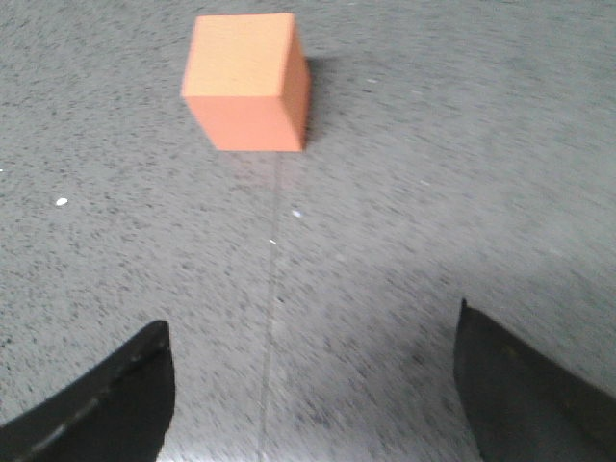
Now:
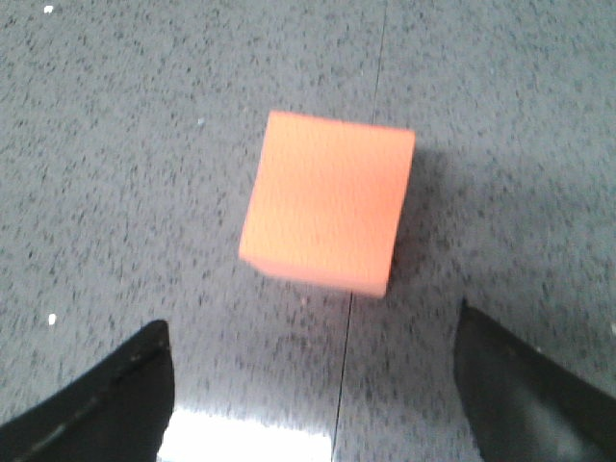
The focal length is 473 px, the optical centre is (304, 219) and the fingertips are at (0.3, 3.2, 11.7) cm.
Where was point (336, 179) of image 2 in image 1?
[242, 45]
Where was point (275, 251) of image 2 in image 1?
[205, 91]
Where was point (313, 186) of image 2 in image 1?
[227, 51]
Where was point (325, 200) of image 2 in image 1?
[236, 57]
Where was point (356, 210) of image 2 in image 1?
[256, 60]
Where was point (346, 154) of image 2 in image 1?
[247, 31]
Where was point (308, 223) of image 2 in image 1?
[226, 72]
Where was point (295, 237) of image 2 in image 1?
[219, 81]
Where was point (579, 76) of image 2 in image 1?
out of view
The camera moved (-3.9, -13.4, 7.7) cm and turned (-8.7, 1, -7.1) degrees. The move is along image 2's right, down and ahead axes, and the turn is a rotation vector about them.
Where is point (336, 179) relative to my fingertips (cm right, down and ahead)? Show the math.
In image 1: (242, 45)
Lens distortion: small
Without the rotation = (242, 45) rotated by (8.7, -1, 7.1) degrees = (257, -50)
Parallax in y = -50 - 179 = -229 px
Pixels from centre = -50 - 219 = -269 px
Depth = (focal length × move down - pixels from centre × move ahead) / parallax = (473 × (-13.4) - (-269) × 7.7) / (-229) = (-6338.2 - (-2071.3)) / (-229) = -4266.9 / (-229) = 18.6 cm
Right of the camera = (x - centre x) × depth / focal length = (336 - 304) × 18.6 / 473 = 1.3 cm
Down from the camera = (y - centre y) × depth / focal length = (179 - 219) × 18.6 / 473 = -1.6 cm
From the fingertips = (right, down, depth) - fingertips = (1.3, -1.6, 18.6) - (0.3, 3.2, 11.7) = (1.0, -4.8, 6.9) cm
Would closing now pinch that exact spot? no
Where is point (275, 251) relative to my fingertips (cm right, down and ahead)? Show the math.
In image 1: (205, 91)
Lens distortion: small
Without the rotation = (205, 91) rotated by (8.7, -1, 7.1) degrees = (213, -3)
Parallax in y = -3 - 251 = -254 px
Pixels from centre = -3 - 219 = -222 px
Depth = (focal length × move down - pixels from centre × move ahead) / parallax = (473 × (-13.4) - (-222) × 7.7) / (-254) = (-6338.2 - (-1709.4)) / (-254) = -4628.8 / (-254) = 18.2 cm
Right of the camera = (x - centre x) × depth / focal length = (275 - 304) × 18.2 / 473 = -1.1 cm
Down from the camera = (y - centre y) × depth / focal length = (251 - 219) × 18.2 / 473 = 1.2 cm
From the fingertips = (right, down, depth) - fingertips = (-1.1, 1.2, 18.2) - (0.3, 3.2, 11.7) = (-1.4, -2.0, 6.5) cm
Would closing now pinch that exact spot? no
